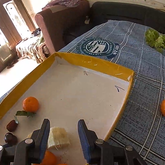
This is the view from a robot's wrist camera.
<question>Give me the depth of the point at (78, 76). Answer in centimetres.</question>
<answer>25.7 cm</answer>
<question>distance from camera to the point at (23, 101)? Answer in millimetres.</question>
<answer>190 mm</answer>
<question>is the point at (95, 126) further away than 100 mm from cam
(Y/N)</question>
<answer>Y</answer>
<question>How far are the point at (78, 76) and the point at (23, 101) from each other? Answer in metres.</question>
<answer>0.144 m</answer>
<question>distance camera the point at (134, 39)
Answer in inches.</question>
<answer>14.0 in</answer>
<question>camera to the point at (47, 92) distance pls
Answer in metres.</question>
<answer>0.237 m</answer>
